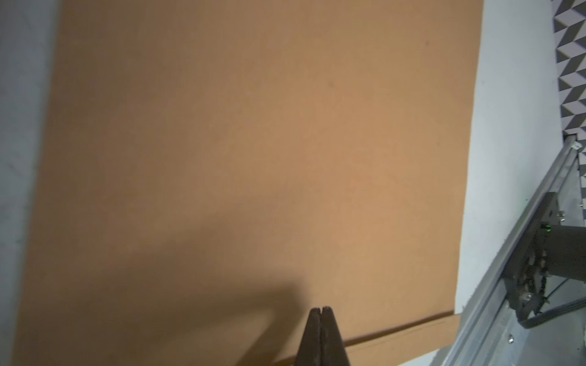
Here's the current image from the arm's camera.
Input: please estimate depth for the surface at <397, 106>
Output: about 13.0 cm
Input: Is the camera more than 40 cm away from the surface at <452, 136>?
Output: nope
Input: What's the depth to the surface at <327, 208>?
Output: about 10.6 cm
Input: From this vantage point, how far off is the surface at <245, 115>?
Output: about 8.4 cm
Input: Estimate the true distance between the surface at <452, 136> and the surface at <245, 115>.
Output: about 17.0 cm
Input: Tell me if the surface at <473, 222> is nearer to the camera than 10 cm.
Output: nope
